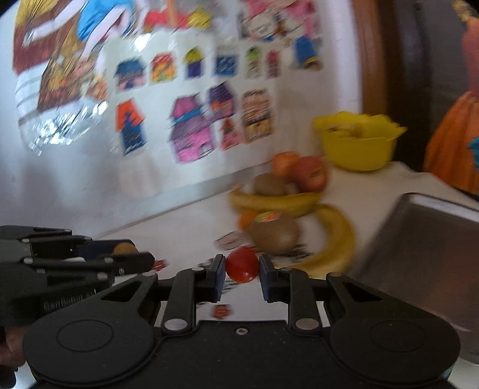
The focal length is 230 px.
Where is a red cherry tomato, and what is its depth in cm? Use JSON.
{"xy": [242, 262], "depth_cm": 12.4}
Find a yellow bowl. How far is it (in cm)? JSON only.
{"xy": [365, 151], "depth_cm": 40.7}
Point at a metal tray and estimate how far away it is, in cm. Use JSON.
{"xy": [423, 257], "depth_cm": 21.4}
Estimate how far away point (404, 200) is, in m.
0.33
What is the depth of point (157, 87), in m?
0.30
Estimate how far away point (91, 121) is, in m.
0.26
